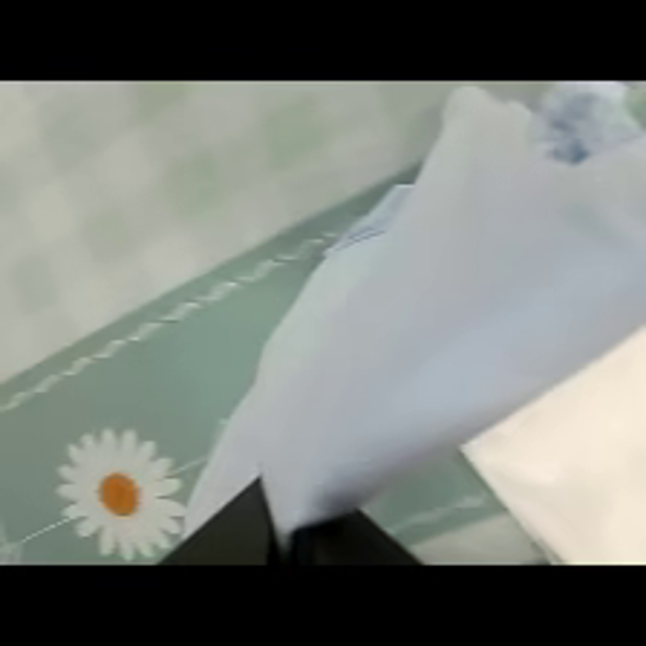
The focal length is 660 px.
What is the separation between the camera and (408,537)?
48.4 centimetres
